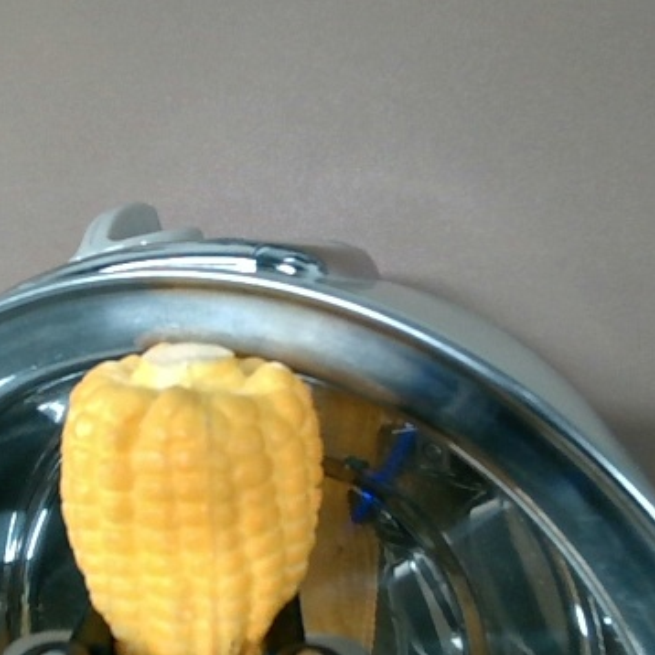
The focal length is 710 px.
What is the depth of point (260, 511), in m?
0.124
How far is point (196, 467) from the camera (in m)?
0.120
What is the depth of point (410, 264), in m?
0.258
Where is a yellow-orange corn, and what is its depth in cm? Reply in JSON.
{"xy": [191, 494], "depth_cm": 12.1}
